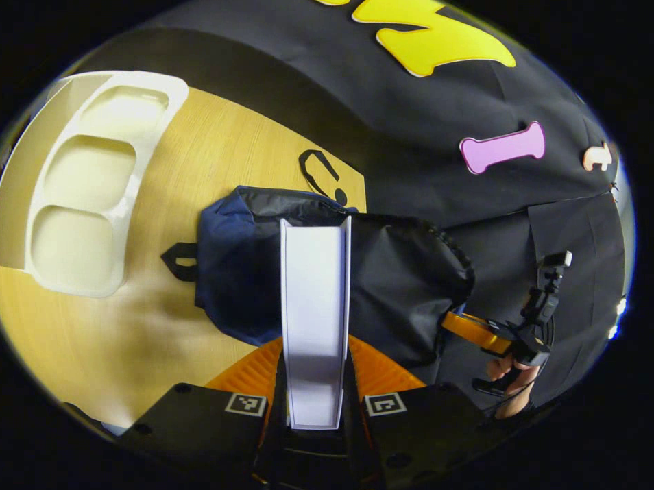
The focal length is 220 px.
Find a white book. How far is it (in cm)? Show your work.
Position in the image: (315, 245)
Edges: (282, 323), (347, 323)
Size in pixels = 347 − 282 = 65 px
Physical size ≈ 3.4 cm
Depth = focal length × physical size ÷ size in pixels = 220 × 3.4 ÷ 65 = 11.5 cm
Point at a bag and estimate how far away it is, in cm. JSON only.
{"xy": [236, 261], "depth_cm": 33.5}
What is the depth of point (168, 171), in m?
0.281
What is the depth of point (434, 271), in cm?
25.0
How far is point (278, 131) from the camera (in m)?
0.467
